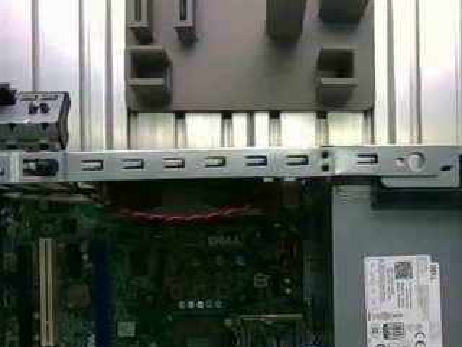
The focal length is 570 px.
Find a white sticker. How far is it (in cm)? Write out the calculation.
Pixel: (403, 284)
Endpoints: (367, 326), (441, 323)
Span in pixels = √((441 - 367)² + (326 - 323)²) = 74 px
Physical span ≈ 4.2 cm
Distance from the camera = focal length · physical span / span in pixels = 570 · 4.2 / 74 = 32.4 cm
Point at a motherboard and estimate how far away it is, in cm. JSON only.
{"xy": [147, 324], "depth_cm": 46.3}
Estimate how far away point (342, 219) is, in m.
0.324
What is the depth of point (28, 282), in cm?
45.7
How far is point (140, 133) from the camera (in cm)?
48.0
